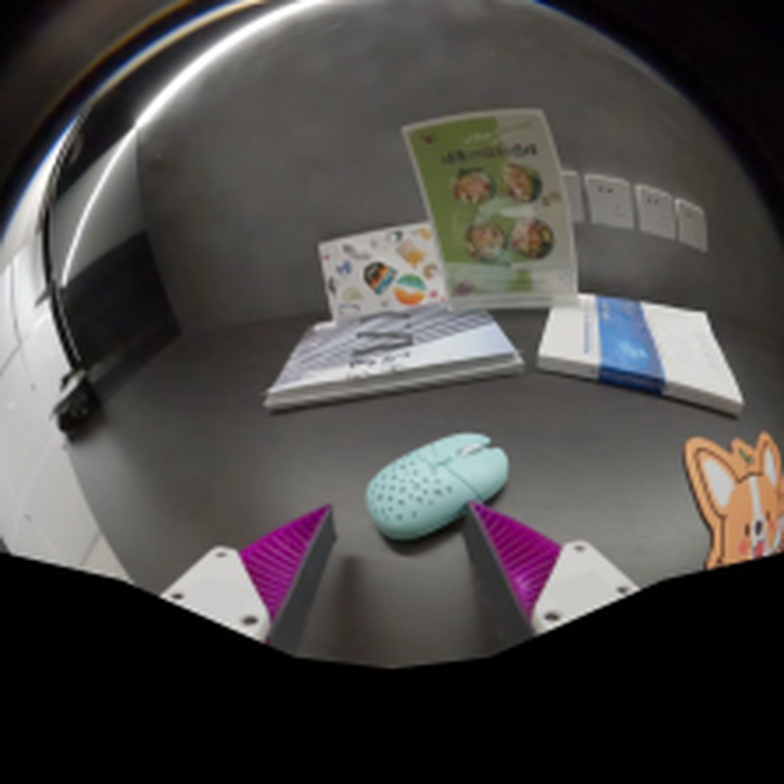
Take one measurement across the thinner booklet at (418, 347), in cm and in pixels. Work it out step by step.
Physical size ≈ 29.5 cm
Edges: (283, 369), (501, 335)
Size in the image = sqrt((501 - 283)^2 + (369 - 335)^2) = 221 px
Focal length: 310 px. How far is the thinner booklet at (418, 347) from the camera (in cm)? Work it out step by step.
Distance = focal length * physical size / size in the image = 310 * 29.5 / 221 = 41.4 cm
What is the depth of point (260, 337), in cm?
60.5
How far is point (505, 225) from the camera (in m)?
0.366
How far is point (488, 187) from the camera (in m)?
0.339
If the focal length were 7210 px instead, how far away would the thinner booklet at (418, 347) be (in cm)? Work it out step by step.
Distance = focal length * physical size / size in the image = 7210 * 29.5 / 221 = 962.4 cm
